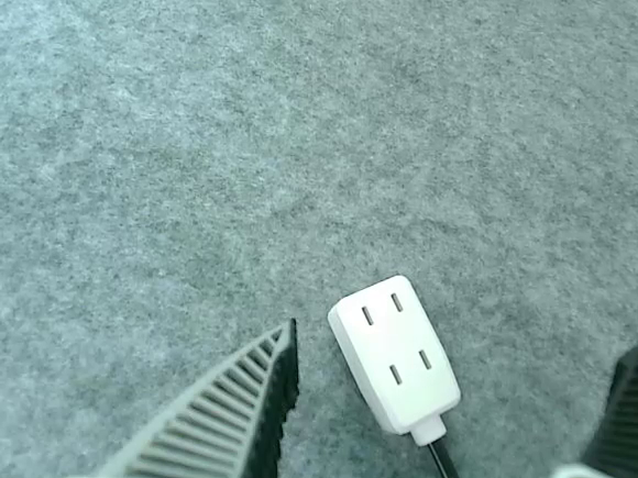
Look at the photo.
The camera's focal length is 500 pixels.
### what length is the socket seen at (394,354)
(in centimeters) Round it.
About 5 centimeters, I think.

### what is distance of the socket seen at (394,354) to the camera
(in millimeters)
Around 140 millimeters.

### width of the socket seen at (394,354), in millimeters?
Best guess: 26 millimeters.

